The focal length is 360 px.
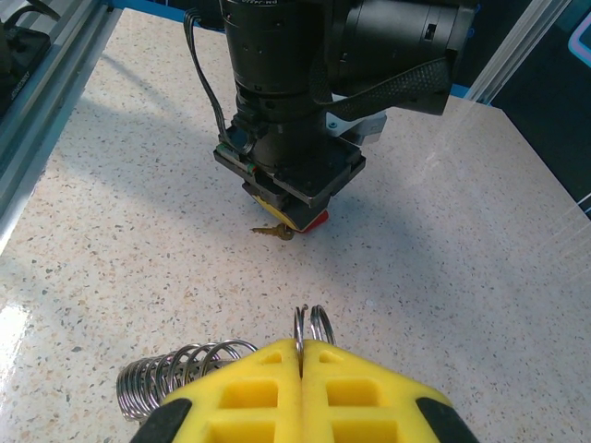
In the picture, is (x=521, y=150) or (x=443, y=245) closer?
(x=443, y=245)

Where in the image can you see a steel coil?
[175,369]

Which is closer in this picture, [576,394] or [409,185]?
[576,394]

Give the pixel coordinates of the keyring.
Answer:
(309, 322)

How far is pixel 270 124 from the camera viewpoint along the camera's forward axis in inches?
8.48

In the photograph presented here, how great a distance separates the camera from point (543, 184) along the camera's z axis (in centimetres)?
57.1

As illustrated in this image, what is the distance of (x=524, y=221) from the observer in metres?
0.481

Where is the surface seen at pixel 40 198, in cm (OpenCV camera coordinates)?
(-20.2, -2.1, 28.1)

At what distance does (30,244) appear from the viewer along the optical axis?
256 millimetres

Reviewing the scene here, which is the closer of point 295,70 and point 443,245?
point 295,70

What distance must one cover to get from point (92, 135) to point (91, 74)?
0.351 ft

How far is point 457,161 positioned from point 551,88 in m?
0.287

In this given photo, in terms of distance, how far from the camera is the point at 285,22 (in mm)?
165

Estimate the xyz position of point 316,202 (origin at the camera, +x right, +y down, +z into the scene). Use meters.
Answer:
(0.013, -0.015, 0.237)

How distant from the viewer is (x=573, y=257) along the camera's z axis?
1.520 feet

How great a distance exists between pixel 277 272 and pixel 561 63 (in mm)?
660

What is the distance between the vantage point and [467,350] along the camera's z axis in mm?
317

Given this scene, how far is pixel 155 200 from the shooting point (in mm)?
315

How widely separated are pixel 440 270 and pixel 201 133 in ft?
0.957
